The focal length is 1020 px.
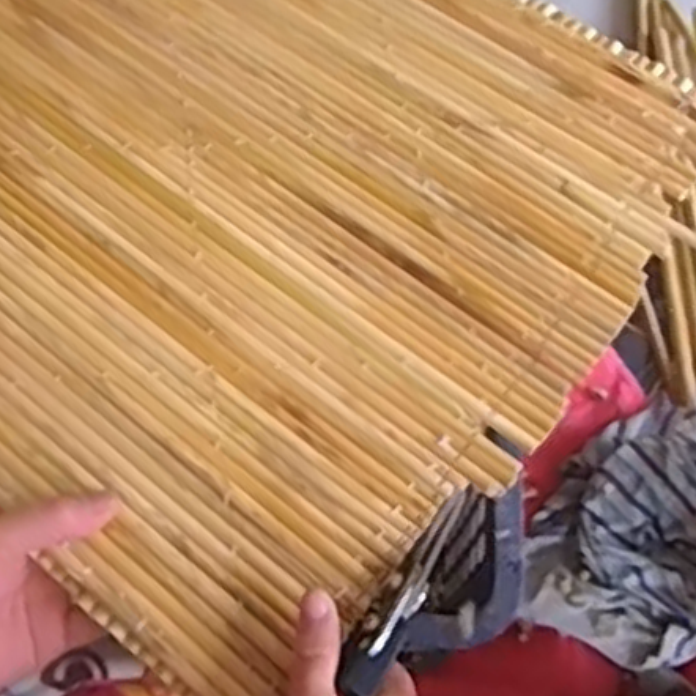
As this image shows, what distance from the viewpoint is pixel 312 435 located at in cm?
51.4

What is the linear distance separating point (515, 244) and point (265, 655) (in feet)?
0.825

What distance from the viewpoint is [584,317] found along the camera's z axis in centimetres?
54.6

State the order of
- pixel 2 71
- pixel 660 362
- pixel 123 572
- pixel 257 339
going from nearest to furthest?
pixel 123 572 < pixel 257 339 < pixel 2 71 < pixel 660 362

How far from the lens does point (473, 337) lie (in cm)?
53.9

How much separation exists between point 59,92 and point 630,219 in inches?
13.38

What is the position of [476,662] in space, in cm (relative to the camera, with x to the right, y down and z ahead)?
(9.3, 22.7, 78.3)

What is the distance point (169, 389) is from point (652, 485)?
415 millimetres

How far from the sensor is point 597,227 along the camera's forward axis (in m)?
0.569

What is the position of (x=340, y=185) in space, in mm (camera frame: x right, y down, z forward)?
(-4, -93, 573)

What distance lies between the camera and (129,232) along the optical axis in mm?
554

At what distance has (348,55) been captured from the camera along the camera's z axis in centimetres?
61.4

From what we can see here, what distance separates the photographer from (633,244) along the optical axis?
1.856 ft

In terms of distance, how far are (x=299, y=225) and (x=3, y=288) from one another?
0.164 m

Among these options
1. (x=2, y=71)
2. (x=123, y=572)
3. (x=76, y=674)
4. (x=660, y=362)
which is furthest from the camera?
(x=660, y=362)

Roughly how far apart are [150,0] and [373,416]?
0.308m

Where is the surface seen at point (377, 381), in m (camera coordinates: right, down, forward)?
(0.014, 0.016, 0.529)

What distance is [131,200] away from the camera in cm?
56.2

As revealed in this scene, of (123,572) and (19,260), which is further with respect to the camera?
(19,260)

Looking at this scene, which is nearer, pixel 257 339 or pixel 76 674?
pixel 257 339

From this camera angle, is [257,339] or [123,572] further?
[257,339]

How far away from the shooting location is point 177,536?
1.590 feet

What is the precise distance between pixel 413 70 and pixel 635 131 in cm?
13.6
